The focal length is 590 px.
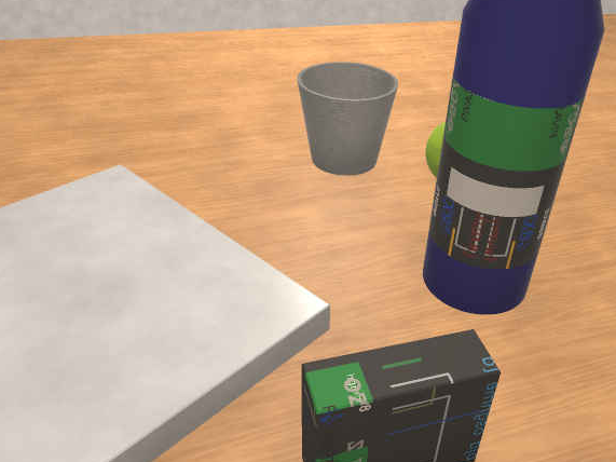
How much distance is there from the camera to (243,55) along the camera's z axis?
772mm

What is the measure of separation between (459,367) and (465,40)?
0.172 meters

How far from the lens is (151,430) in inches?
11.54

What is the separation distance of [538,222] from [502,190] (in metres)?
0.040

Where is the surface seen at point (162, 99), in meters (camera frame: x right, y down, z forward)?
(-0.155, -0.141, 0.655)

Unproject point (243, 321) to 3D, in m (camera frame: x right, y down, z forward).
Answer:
(-0.037, 0.053, 0.352)

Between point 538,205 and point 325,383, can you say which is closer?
point 325,383

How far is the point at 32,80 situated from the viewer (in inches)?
27.10

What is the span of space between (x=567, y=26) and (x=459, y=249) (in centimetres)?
14.7

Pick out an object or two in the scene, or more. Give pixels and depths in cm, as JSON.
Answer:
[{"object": "cup", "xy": [342, 121], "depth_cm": 49.0}, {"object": "box", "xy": [394, 413], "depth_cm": 25.4}]

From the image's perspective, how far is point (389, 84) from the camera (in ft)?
1.712

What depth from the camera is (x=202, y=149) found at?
56.7cm

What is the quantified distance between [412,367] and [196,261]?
0.187 meters

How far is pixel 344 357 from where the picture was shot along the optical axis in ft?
0.863

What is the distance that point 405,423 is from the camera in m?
0.260

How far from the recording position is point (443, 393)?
0.254 meters
